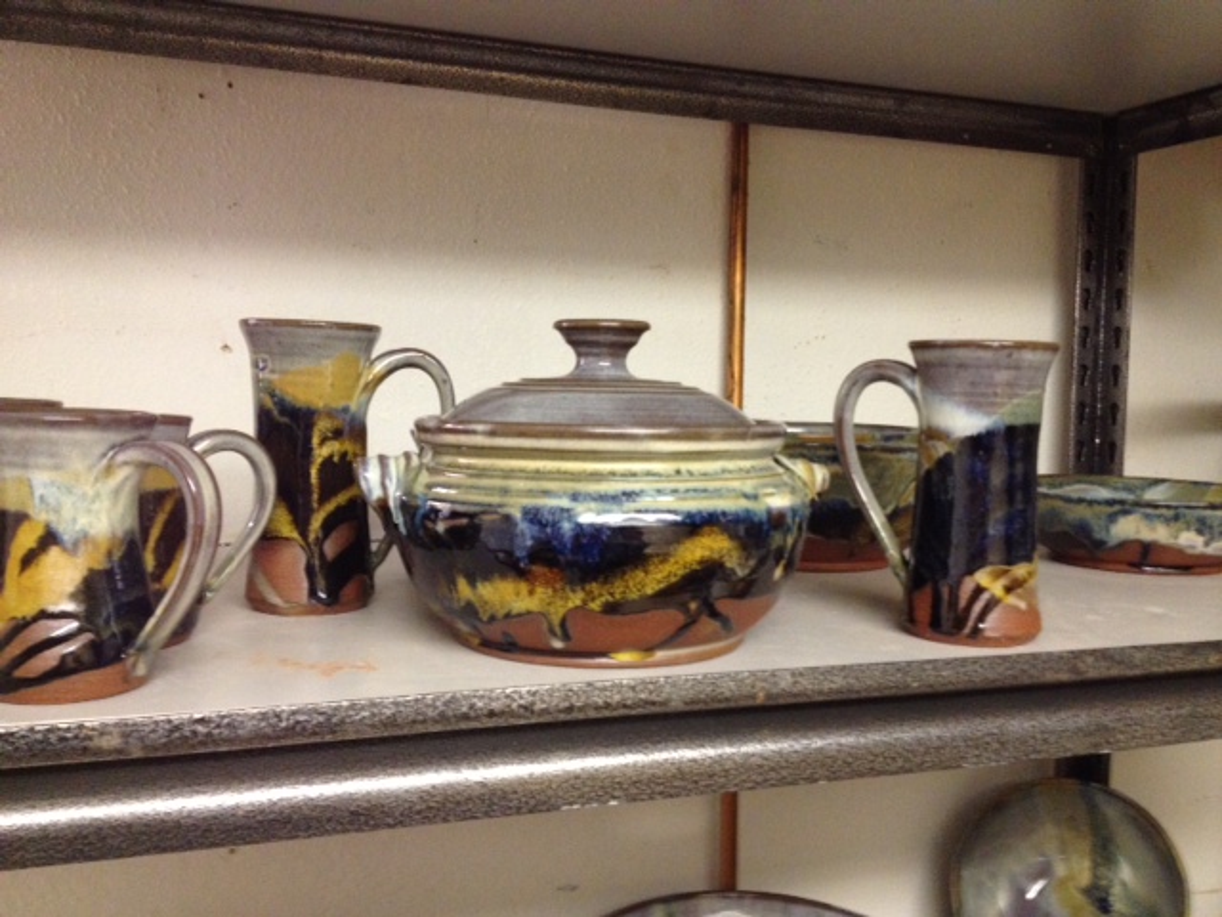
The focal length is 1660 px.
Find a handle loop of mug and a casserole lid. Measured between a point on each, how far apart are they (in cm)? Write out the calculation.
Handle loop of mug: at (193, 541), depth ≈ 83.3 cm
Casserole lid: at (596, 400), depth ≈ 90.9 cm
Gap in the image plane ≈ 21.5 cm
Depth gap = 90.9 - 83.3 = 7.6 cm
Straight-line distance = √(gap in the image plane² + depth gap²) = √(21.5² + 7.6²) = 22.8 cm
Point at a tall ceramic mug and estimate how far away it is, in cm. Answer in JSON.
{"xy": [965, 486], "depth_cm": 94.1}
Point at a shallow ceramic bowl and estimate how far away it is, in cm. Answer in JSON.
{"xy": [839, 501], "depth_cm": 112.7}
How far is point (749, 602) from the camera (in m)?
0.89
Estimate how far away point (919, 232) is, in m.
1.41
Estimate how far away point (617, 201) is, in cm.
130.1
